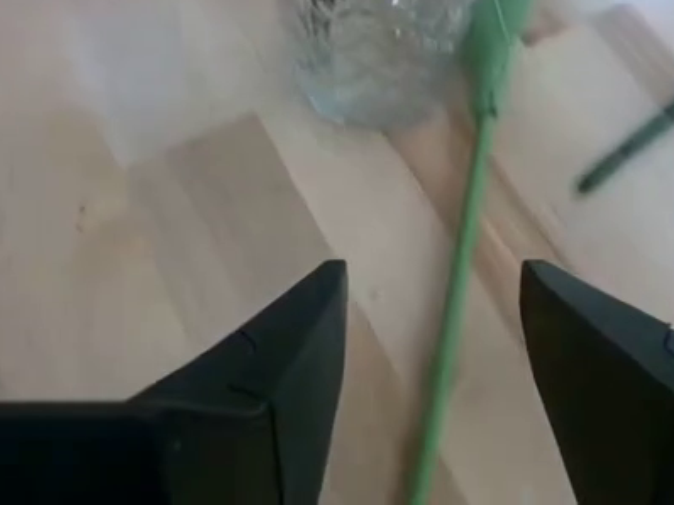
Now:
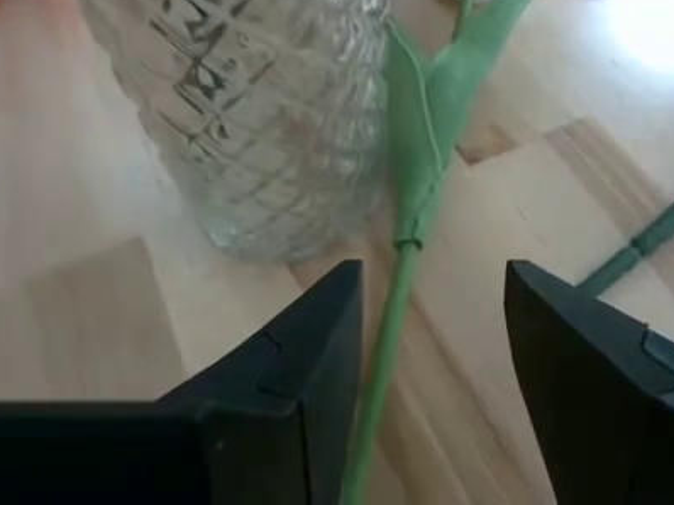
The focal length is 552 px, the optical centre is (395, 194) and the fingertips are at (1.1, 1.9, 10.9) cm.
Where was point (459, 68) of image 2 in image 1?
out of view
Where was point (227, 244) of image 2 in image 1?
[330, 114]
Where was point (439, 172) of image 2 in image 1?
[509, 52]
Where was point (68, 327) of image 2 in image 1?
[210, 188]
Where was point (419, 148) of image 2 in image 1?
[491, 32]
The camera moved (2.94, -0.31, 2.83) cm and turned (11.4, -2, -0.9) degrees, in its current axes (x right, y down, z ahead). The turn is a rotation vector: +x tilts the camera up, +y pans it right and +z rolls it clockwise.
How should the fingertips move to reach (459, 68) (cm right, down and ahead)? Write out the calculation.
Same point in image 1: out of view, so can't triangulate
Estimated depth ≈ 15.2 cm
Right of the camera = (x - centre x) * depth / focal length = (459 - 395) * 15.2 / 552 = 1.8 cm
Down from the camera = (y - centre y) * depth / focal length = (68 - 194) * 15.2 / 552 = -3.5 cm
Offset = (right, down, depth) - fingertips = (1.8, -3.5, 15.2) - (1.1, 1.9, 10.9) = (0.7, -5.4, 4.3) cm
Is that point where the fingertips would close? no
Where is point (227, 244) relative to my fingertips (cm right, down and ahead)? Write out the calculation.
Same point in image 1: (330, 114)
Lens distortion: small
Corrected for the turn = (330, 114) rotated by (-11.4, 2, 0.9) degrees = (350, 224)
Shift in x = 350 - 227 = 123 px
Pixels from centre = 350 - 395 = -45 px
Depth = (focal length * move right - pixels from centre * move ahead) / shift = (552 * 2.94 - (-45) * 2.83) / 123 = (1622.88 - (-127.35)) / 123 = 1750.23 / 123 = 14.2 cm
Right of the camera = (x - centre x) * depth / focal length = (227 - 395) * 14.2 / 552 = -4.3 cm
Down from the camera = (y - centre y) * depth / focal length = (244 - 194) * 14.2 / 552 = 1.3 cm
Offset = (right, down, depth) - fingertips = (-4.3, 1.3, 14.2) - (1.1, 1.9, 10.9) = (-5.4, -0.6, 3.3) cm
Is that point where the fingertips would close? no
